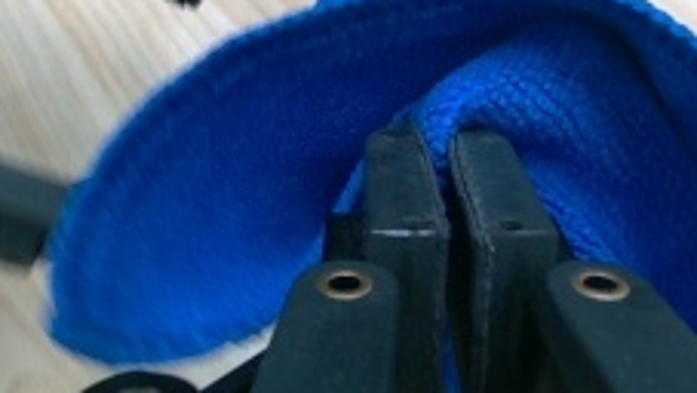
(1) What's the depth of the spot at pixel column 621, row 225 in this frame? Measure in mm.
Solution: approx. 108 millimeters
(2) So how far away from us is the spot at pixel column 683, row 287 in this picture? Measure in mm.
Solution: approx. 109 millimeters
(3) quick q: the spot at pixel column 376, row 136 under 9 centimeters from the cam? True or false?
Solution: false
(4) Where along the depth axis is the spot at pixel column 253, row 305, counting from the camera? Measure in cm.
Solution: approx. 15.2 centimeters
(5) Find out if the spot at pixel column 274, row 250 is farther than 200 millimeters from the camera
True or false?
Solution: false
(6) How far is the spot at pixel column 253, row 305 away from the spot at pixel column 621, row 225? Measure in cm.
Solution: approx. 8.1 centimeters
